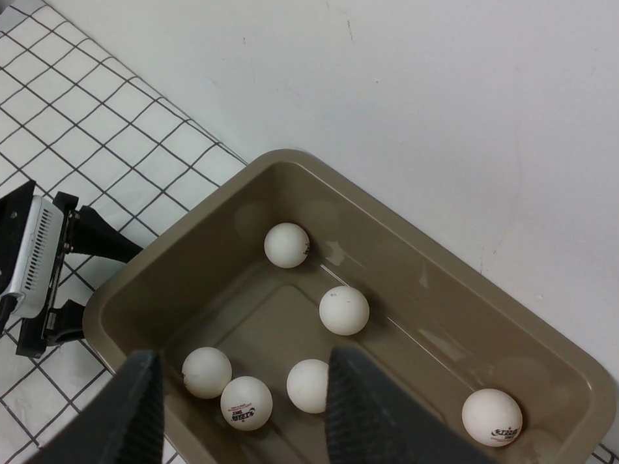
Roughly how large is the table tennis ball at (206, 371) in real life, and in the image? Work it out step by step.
Physical size ≈ 3.9 cm
Edge pixels: (191, 393), (221, 351)
Size in the image = √((221 - 191)² + (393 - 351)²) = 52 px
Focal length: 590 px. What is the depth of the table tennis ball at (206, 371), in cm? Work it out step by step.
Depth = focal length · physical size / size in the image = 590 · 3.9 / 52 = 44.2 cm
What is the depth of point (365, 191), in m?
0.46
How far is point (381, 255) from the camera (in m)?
0.46
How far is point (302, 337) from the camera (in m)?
0.50
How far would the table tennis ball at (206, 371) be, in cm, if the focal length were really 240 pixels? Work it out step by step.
Depth = focal length · physical size / size in the image = 240 · 3.9 / 52 = 18.0 cm
